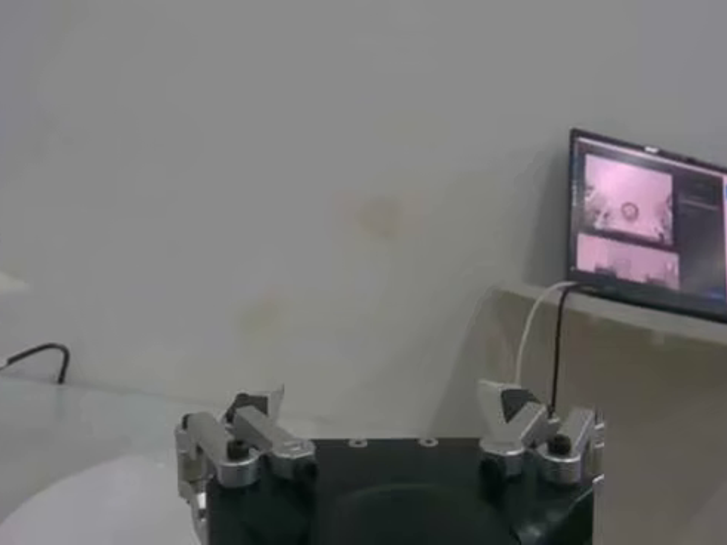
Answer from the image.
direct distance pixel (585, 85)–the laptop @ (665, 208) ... 23 cm
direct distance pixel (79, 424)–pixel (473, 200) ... 61 cm
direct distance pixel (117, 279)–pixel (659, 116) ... 89 cm
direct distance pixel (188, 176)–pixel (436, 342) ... 44 cm
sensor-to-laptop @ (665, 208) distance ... 76 cm
